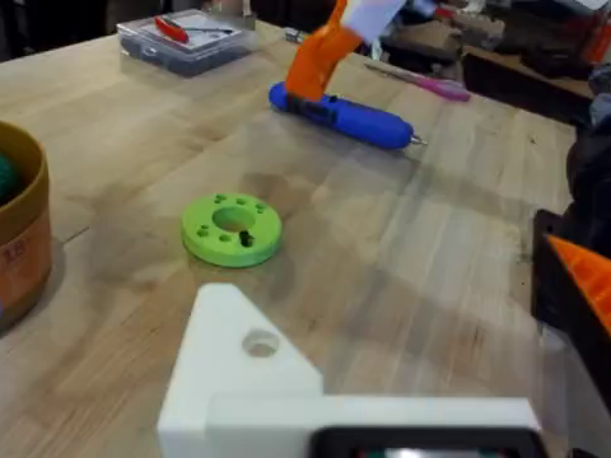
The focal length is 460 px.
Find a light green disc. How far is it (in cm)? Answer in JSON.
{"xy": [231, 223], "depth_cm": 43.6}
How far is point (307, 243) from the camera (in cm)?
44.5
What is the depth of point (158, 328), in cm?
33.4
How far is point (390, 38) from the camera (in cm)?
139.4
